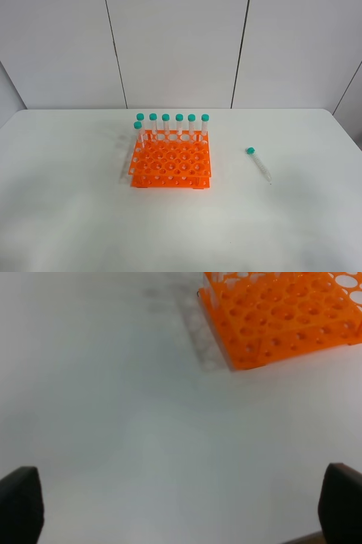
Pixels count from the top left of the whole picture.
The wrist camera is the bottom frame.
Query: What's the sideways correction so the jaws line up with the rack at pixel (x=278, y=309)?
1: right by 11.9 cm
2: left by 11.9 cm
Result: 1: right by 11.9 cm
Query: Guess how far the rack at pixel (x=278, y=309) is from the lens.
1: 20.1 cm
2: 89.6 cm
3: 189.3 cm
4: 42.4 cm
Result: 4: 42.4 cm
